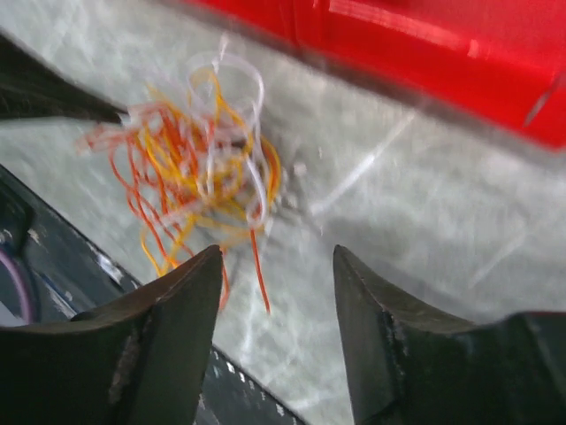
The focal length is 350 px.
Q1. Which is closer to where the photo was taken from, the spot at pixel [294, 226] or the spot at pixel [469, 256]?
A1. the spot at pixel [469, 256]

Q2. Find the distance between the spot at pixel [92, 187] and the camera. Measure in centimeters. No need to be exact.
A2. about 29 cm

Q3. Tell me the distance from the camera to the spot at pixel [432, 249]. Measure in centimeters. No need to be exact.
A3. about 17 cm

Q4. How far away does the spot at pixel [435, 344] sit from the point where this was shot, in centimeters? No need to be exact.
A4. about 4 cm

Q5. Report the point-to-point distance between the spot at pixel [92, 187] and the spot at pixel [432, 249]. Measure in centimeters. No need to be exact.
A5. about 27 cm

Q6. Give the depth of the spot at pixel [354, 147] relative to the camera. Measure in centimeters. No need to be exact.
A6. about 19 cm

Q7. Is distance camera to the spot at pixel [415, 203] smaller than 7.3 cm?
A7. no

